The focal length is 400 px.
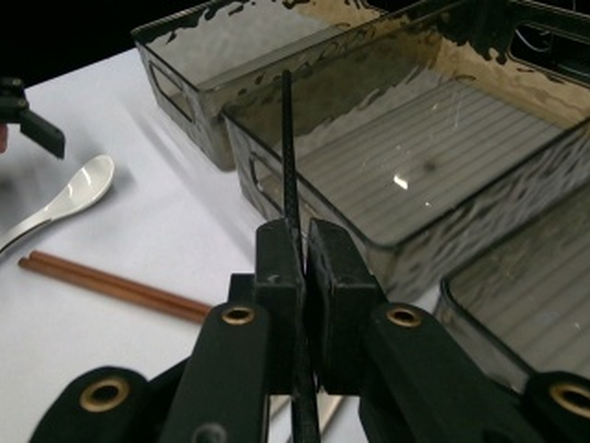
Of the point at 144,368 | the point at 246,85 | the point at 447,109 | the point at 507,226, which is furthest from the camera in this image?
the point at 447,109

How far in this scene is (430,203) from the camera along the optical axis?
293 mm

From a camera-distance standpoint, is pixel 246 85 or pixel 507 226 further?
pixel 246 85

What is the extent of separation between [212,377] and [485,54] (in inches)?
15.96

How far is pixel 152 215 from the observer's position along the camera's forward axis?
0.308 m

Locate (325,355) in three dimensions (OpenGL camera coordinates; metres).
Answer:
(0.006, -0.026, -0.077)

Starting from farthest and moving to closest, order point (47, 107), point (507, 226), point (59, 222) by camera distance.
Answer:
1. point (47, 107)
2. point (59, 222)
3. point (507, 226)

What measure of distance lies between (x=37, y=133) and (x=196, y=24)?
193 mm

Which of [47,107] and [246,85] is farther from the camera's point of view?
[47,107]

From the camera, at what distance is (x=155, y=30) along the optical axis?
37.5cm

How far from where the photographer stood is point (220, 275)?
0.265 metres

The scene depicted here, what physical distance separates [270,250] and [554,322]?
0.208 metres

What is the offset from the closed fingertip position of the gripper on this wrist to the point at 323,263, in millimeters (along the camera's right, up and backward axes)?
(8, -2, 28)

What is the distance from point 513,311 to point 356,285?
0.650ft

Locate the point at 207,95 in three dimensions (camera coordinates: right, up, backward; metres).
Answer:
(-0.062, 0.089, -0.277)

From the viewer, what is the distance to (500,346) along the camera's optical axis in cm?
14.8

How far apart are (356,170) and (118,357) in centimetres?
21.6

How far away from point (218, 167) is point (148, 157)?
0.074 meters

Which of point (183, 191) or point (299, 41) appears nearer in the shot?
point (183, 191)

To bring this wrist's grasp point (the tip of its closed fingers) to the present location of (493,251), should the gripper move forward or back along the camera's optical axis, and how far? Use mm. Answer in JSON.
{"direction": "forward", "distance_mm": 60}

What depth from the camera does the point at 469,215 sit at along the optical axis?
206 millimetres

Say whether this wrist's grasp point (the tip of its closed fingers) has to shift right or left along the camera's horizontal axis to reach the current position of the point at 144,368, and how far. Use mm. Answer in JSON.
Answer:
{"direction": "left", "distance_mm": 86}

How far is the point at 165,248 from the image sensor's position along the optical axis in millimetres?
284

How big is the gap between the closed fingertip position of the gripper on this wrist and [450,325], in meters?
0.090

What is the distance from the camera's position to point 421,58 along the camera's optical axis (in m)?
0.355

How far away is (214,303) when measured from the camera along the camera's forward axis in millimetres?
251

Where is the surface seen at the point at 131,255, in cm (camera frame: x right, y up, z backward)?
(-11.9, -2.5, -28.2)
